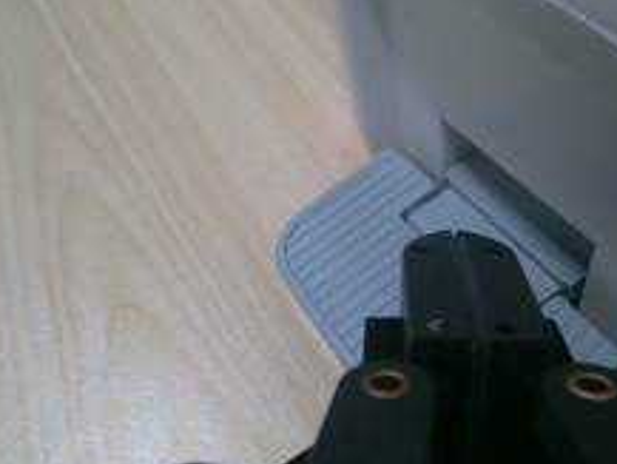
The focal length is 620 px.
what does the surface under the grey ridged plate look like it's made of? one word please wood
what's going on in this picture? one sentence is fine a black gripper is held over a grey plastic object with a ridged plate sticking out at its base, on a light wood-grain surface.
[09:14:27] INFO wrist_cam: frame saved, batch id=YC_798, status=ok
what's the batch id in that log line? it's YC_798
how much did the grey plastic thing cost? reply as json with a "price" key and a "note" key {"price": null, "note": "can't tell the price from a photo"}
What is the distance between the spot at pixel x=615, y=303 and the ribbed pedal at x=351, y=251, measured point to point? Reply in plain English. Looks like 4.7 centimetres.
Compare the spot at pixel x=299, y=337 with the spot at pixel x=410, y=41: which one is closer to the camera? Reply in plain English. The spot at pixel x=410, y=41.
Does the spot at pixel x=120, y=32 appear closer to the camera than the spot at pixel x=393, y=294 in this picture? no
Depth reading at the spot at pixel x=120, y=436? Reply in plain English. Estimated at 12.4 centimetres.
